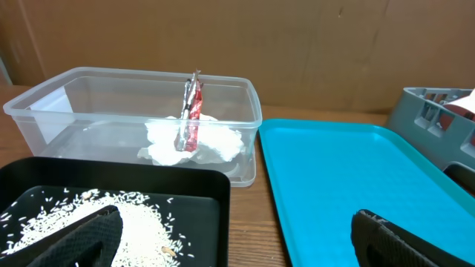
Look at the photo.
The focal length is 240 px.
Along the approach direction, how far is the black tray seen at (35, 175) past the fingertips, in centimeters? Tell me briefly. The axial distance from the jaws to the black tray seen at (35, 175) is 17.9 centimeters.
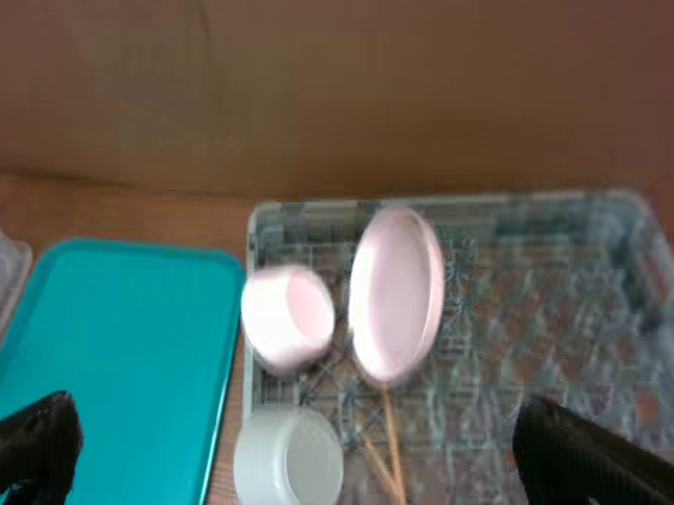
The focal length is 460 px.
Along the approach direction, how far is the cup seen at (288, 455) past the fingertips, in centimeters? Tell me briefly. The axial distance from the jaws to the cup seen at (288, 455) is 22.1 centimeters.
